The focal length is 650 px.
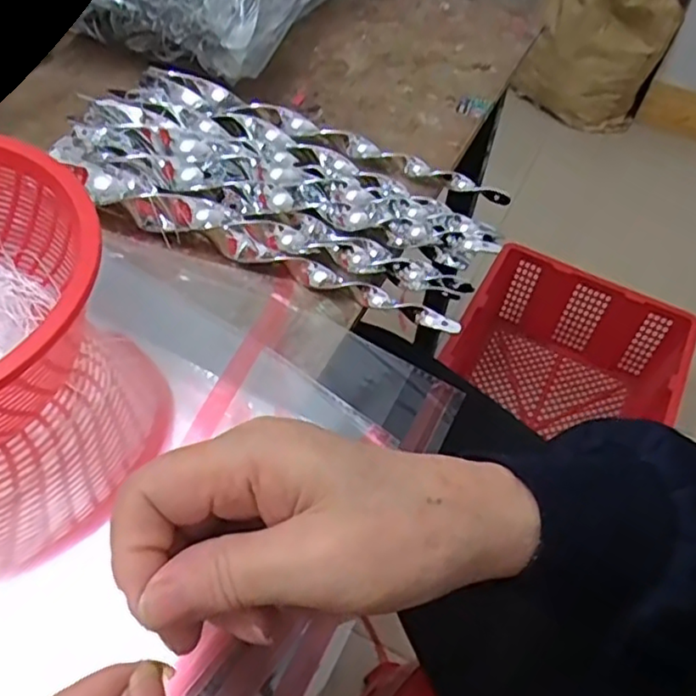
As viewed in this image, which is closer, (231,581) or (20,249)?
(231,581)

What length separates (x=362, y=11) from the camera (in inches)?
24.61

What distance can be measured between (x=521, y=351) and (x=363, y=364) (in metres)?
1.050

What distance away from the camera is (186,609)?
194mm

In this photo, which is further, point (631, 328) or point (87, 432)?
point (631, 328)

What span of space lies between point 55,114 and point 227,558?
42.5 cm

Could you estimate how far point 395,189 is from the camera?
1.451 ft

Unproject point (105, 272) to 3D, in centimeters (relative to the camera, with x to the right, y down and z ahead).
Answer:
(-14.1, -4.4, 38.1)

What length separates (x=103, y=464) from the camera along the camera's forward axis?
1.182ft

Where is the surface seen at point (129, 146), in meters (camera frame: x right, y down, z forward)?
(-0.148, -0.136, 0.442)

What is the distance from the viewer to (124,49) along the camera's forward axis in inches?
21.63

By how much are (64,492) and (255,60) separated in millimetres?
357

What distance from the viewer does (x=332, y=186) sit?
41.6 cm

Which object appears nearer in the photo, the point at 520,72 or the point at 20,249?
the point at 20,249

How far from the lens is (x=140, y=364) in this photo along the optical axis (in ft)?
1.257

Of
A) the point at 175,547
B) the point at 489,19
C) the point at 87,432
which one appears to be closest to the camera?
the point at 175,547

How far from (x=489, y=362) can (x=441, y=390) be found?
37.57 inches

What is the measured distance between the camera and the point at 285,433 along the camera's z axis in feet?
0.671

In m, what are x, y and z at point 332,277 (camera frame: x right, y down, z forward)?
(-0.009, -0.042, 0.394)

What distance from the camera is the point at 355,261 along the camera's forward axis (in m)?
0.393

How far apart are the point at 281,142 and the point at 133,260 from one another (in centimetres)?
15.2

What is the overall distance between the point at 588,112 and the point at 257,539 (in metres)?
1.991

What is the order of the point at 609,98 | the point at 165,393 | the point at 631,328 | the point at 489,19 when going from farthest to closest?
the point at 609,98, the point at 631,328, the point at 489,19, the point at 165,393
